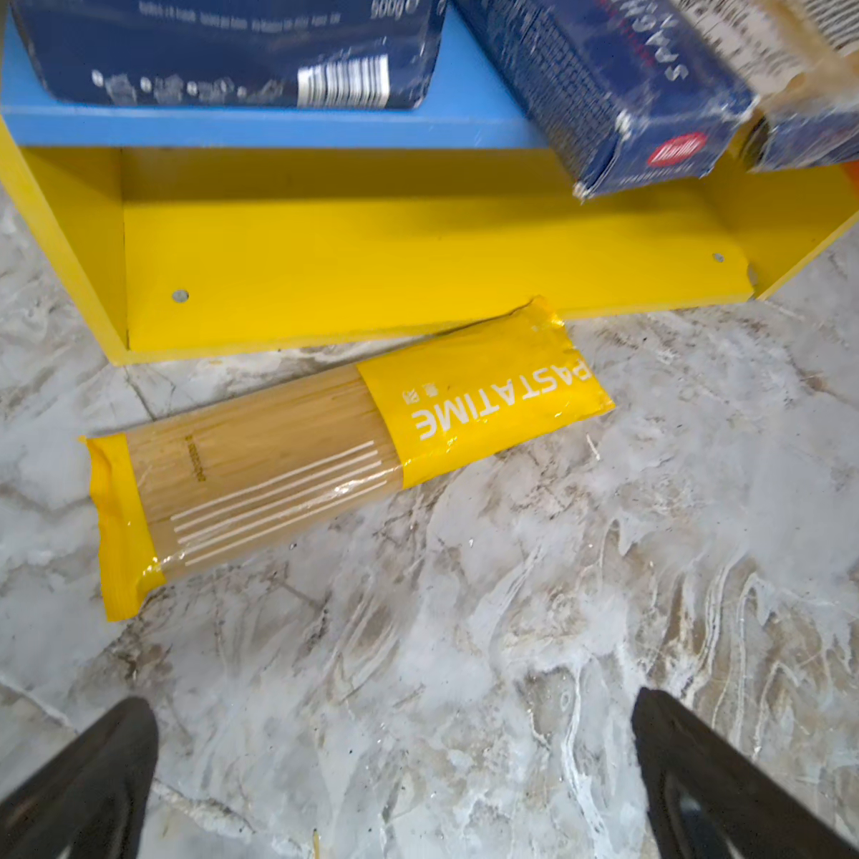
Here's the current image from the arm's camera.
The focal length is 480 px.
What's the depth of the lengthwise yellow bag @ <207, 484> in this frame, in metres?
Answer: The depth is 0.244 m.
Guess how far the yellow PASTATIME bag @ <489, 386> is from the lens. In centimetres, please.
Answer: 28.9 cm from the camera.
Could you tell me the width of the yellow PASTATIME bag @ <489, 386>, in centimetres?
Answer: Around 7.8 cm, I'd say.
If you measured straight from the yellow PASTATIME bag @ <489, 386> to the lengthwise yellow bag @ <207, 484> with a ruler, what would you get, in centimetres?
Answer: Roughly 16.6 cm.
